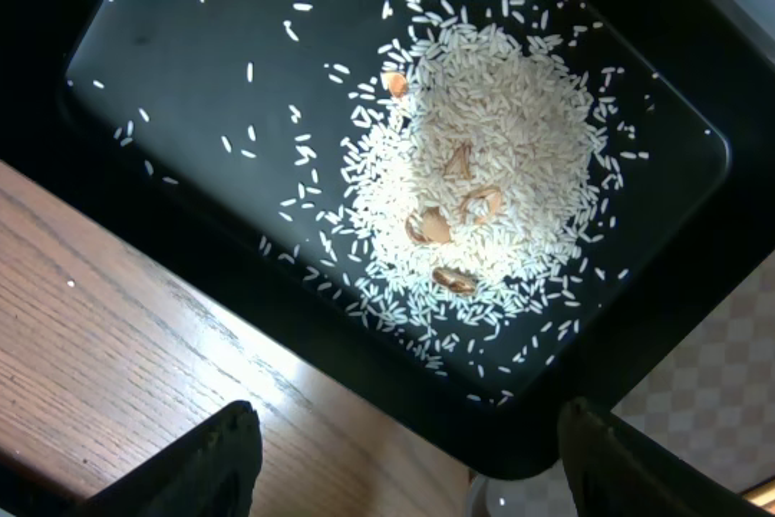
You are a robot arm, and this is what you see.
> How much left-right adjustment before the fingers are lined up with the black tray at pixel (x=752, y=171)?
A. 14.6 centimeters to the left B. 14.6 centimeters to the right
B
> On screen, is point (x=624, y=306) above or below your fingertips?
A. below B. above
B
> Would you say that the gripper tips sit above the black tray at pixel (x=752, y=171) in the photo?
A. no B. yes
A
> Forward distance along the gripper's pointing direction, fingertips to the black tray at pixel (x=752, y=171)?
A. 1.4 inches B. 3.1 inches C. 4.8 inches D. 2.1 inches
C
